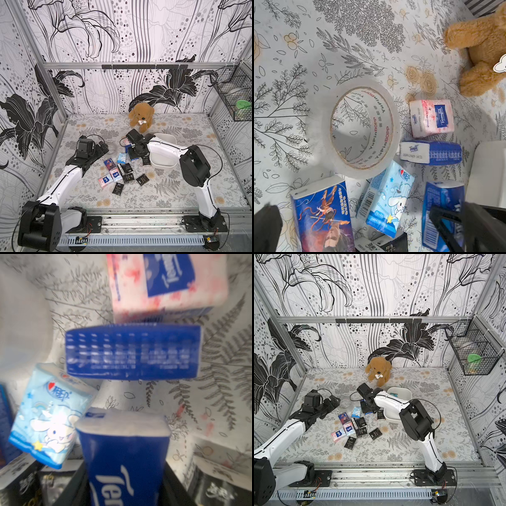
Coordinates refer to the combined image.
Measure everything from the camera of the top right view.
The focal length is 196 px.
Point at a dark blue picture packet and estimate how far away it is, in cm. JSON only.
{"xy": [323, 221], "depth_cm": 18.2}
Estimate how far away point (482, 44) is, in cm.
36.0
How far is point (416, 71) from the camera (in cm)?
32.9
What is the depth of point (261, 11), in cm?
20.1
